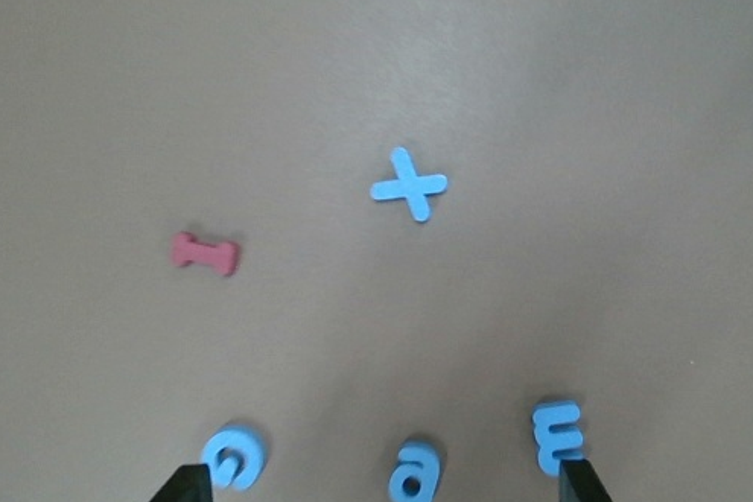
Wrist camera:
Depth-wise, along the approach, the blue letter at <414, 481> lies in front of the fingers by 15 cm.
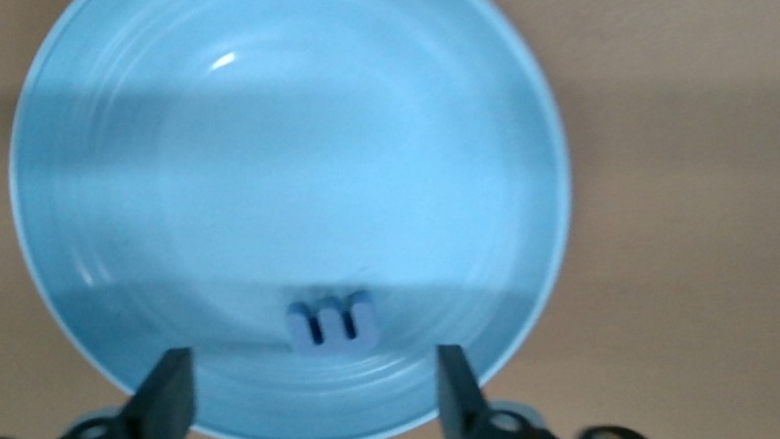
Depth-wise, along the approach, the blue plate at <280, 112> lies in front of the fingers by 4 cm.
